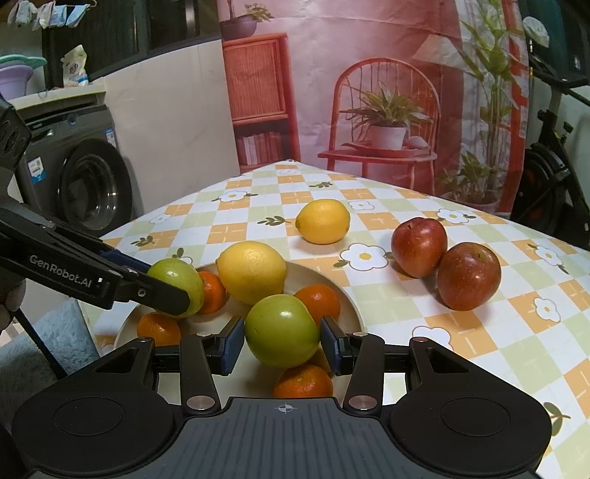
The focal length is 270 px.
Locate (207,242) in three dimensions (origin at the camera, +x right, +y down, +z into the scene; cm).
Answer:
(-10.4, -2.1, 36.9)

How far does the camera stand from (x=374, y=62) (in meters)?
0.698

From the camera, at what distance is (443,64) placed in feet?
2.186

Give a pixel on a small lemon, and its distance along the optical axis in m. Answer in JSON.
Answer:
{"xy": [323, 221], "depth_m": 0.309}

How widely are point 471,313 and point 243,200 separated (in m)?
0.398

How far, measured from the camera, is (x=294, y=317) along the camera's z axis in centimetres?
13.7

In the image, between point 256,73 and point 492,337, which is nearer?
point 492,337

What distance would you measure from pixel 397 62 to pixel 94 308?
40.36 inches

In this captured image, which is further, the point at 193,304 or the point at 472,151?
the point at 472,151

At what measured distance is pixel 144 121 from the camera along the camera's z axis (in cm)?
105.1

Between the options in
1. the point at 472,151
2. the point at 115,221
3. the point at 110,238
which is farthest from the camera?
the point at 115,221

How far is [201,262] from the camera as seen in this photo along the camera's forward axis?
0.327 m

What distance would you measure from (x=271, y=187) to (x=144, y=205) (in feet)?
3.408

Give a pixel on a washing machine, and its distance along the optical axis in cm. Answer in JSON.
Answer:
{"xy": [85, 181], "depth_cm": 96.0}

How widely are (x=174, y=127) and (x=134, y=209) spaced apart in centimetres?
49.0

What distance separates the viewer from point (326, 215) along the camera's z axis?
0.309 metres

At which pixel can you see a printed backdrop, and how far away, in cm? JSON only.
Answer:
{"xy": [369, 92], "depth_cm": 76.1}

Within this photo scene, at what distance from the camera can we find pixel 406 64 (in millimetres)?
688

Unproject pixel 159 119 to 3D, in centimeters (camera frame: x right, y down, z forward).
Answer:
(-56.5, -63.4, 105.5)

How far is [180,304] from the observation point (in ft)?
0.579
